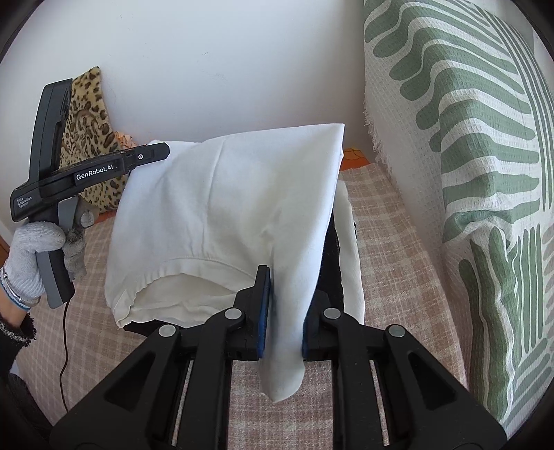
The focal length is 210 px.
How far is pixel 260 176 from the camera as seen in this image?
168 millimetres

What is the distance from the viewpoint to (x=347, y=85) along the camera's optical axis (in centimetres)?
36.2

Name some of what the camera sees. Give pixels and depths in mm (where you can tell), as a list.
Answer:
- white garment [222,214]: 167 mm
- checked bedcover [388,242]: 237 mm
- leaf-print cushion [467,155]

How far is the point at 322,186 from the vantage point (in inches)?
4.67

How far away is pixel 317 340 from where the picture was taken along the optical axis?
6.6 cm

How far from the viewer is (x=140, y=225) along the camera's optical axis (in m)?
0.177

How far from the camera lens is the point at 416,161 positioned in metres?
0.277

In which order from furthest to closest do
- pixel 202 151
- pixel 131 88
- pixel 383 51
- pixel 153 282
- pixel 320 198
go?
pixel 131 88, pixel 383 51, pixel 202 151, pixel 153 282, pixel 320 198

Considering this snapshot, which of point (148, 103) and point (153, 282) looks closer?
point (153, 282)

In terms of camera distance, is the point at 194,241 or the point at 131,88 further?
the point at 131,88

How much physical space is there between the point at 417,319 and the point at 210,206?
9.11 inches

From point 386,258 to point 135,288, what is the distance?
0.267 m

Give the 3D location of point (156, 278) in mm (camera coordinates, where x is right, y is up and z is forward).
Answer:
(-108, -53, 161)

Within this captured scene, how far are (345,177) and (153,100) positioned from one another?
421 millimetres

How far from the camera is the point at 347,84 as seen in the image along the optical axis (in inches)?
14.20

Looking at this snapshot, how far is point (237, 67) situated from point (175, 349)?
43.5 cm

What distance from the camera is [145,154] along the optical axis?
0.551ft

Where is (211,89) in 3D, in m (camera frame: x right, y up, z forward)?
(-0.135, 0.259, 0.358)
